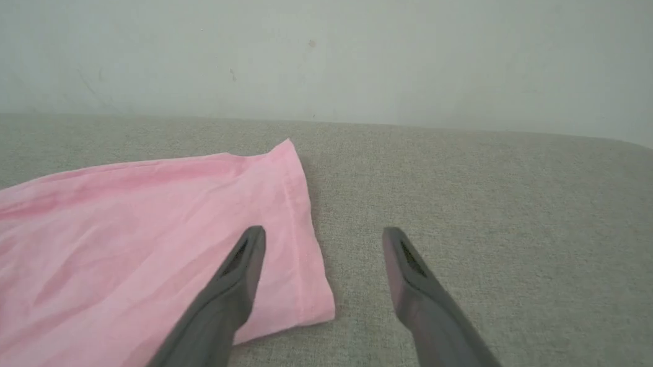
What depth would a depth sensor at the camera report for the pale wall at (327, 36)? About 16.5 inches.
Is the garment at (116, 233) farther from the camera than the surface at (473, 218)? No.
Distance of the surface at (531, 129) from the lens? About 18.8 inches.
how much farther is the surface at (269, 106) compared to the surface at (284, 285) About 13.0 inches.
